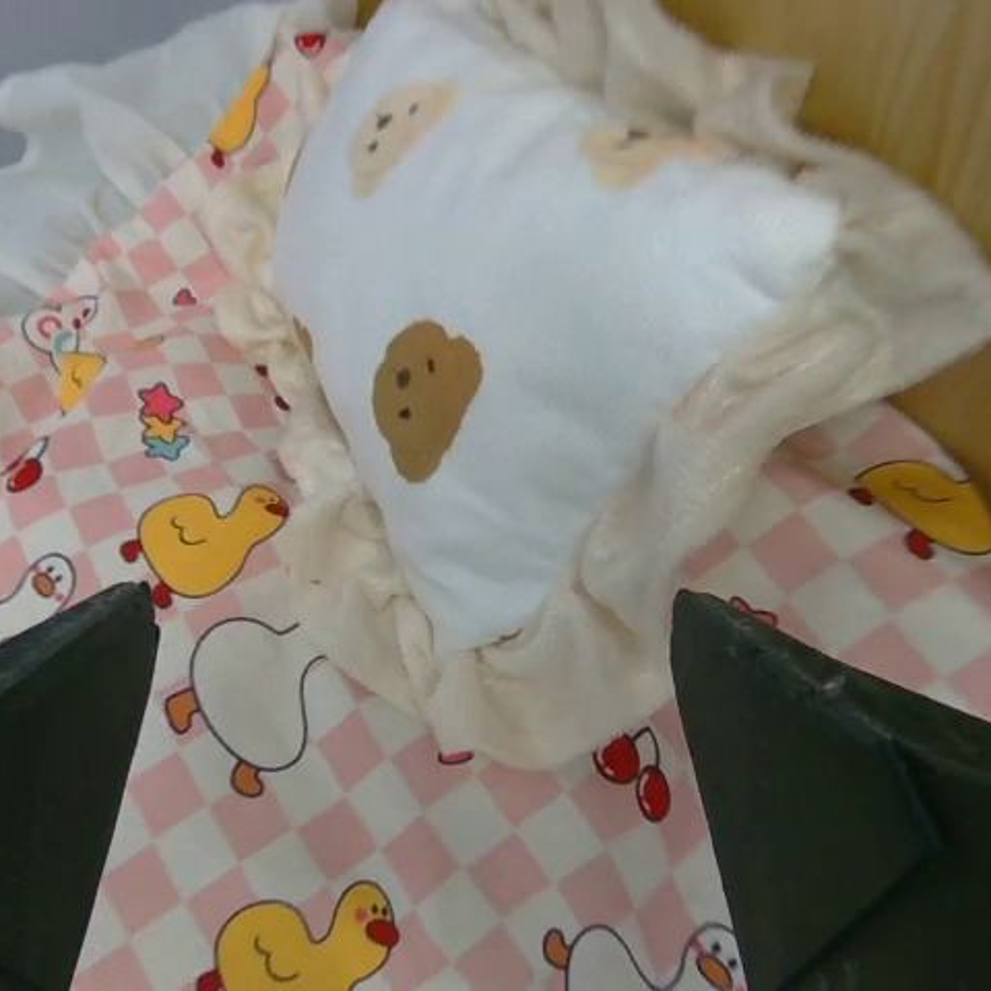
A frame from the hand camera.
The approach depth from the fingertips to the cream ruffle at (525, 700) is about 0.8 inches.
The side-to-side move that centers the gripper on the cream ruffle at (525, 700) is 1.1 inches to the right.
